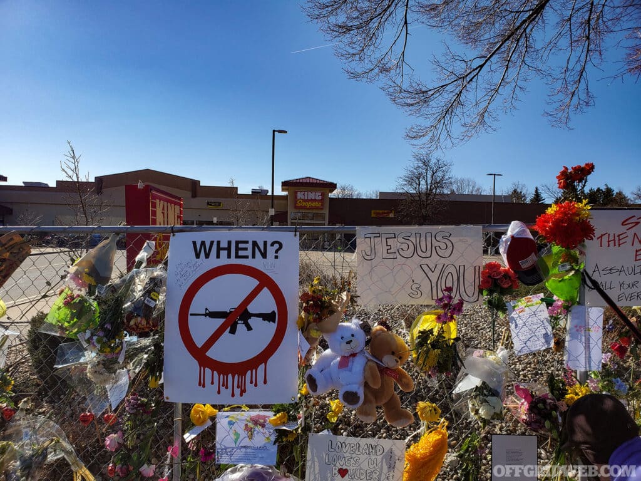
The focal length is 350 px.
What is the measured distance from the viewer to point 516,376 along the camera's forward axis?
3895 millimetres

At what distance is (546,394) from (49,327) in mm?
2745

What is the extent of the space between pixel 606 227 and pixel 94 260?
2831mm

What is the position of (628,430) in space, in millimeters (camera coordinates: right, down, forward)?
(1316, 813, 1502)

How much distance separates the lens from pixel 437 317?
6.05 feet

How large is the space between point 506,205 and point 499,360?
118 ft

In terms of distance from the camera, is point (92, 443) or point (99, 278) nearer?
point (99, 278)

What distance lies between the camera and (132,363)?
2020mm

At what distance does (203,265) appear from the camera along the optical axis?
6.40 feet

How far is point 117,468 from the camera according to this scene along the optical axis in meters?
2.43

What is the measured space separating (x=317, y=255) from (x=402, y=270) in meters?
5.53

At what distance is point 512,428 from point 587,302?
1.95 meters

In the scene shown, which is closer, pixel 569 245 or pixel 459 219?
pixel 569 245

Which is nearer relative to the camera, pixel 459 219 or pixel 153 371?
pixel 153 371

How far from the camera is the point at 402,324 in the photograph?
3.41 metres

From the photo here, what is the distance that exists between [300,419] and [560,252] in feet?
5.85

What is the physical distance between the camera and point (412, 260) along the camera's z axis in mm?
2023

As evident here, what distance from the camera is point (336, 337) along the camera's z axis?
175cm

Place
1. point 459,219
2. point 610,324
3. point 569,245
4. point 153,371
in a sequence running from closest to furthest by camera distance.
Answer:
point 569,245
point 153,371
point 610,324
point 459,219

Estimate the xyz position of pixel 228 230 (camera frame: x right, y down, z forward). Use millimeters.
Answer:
(-538, -60, 2045)

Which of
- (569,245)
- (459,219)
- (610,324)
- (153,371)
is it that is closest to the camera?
(569,245)

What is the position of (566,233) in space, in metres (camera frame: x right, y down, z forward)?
(1.16, -0.03, 1.65)

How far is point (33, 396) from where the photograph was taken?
3.49 metres
